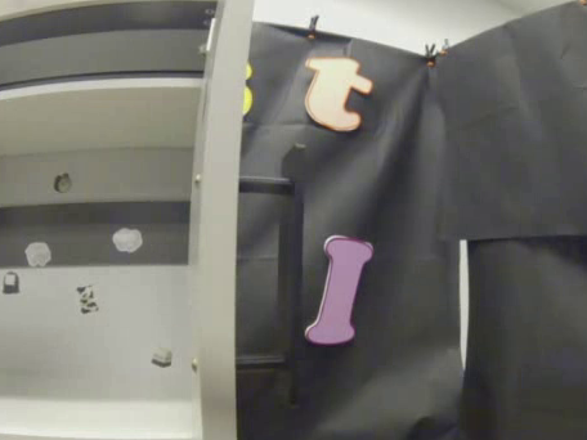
| camera range to point (259,142) | 103 cm |
| point (461,387) camera range | 97 cm |
| camera-to-point (241,205) distance | 97 cm |
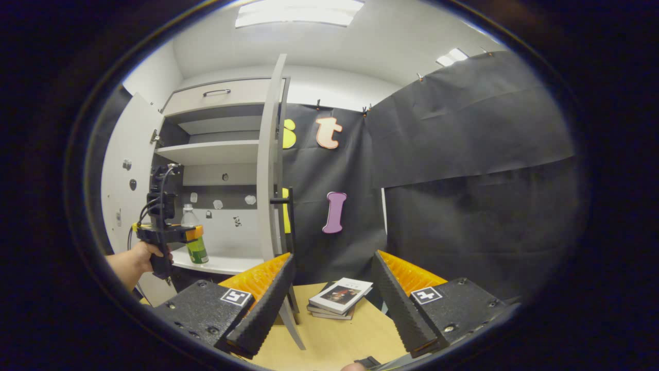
| camera range to point (226,100) | 42 cm |
| point (340,132) camera range | 113 cm |
| camera-to-point (335,138) distance | 111 cm |
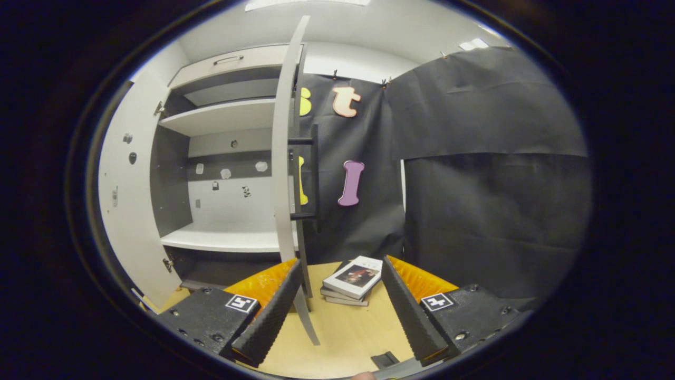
| camera range to point (373,302) | 55 cm |
| point (290,168) camera range | 39 cm |
| camera-to-point (415,307) distance | 7 cm |
